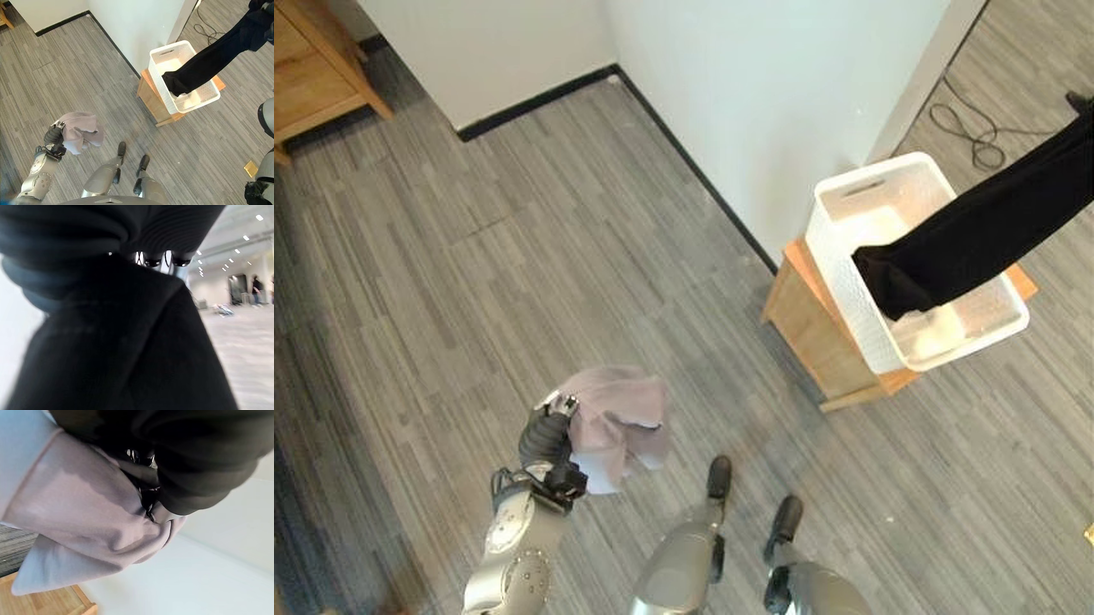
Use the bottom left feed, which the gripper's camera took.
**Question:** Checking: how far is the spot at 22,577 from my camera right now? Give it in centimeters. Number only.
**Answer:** 8.7

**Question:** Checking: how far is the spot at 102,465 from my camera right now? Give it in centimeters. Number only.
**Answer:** 7.9

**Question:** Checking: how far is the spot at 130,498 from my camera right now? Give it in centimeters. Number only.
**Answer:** 8.9

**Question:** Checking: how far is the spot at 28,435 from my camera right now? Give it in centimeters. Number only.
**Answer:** 6.3

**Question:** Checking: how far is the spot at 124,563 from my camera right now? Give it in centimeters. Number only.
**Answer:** 9.2

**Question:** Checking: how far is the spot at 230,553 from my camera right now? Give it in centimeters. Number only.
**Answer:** 101.5

